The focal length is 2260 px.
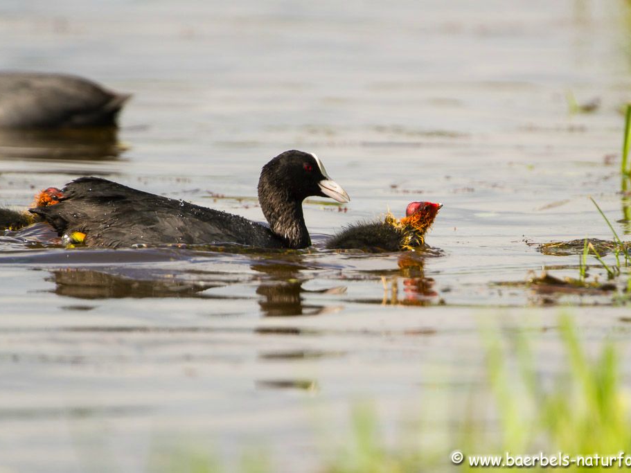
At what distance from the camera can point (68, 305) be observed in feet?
37.9

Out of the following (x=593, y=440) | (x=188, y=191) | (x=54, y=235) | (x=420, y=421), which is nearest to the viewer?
(x=593, y=440)

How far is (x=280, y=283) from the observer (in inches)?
517

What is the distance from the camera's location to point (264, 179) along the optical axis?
53.6ft

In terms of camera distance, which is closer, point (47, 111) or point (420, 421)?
point (420, 421)

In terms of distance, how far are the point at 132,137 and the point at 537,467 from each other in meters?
20.3

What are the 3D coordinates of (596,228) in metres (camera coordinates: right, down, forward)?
(2.14, -0.06, 17.16)

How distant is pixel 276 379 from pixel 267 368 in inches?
11.9

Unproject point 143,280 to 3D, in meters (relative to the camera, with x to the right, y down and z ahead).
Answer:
(-0.99, 0.25, 13.00)

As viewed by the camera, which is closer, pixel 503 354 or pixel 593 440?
pixel 593 440

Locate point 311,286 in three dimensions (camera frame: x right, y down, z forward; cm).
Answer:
(-2, 29, 1308)

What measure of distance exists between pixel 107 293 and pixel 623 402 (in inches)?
228

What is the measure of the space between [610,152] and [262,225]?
939 centimetres

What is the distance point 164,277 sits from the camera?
1316cm

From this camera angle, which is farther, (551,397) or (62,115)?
(62,115)

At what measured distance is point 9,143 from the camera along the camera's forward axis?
994 inches

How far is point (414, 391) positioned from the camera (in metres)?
8.91

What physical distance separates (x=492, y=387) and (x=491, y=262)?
624cm

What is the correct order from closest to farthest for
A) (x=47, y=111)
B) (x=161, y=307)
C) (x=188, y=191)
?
(x=161, y=307)
(x=188, y=191)
(x=47, y=111)

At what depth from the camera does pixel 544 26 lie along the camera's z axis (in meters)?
51.1

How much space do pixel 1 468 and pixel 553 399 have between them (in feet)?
5.79

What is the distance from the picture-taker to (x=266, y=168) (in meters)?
16.3

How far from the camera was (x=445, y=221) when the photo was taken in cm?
1796
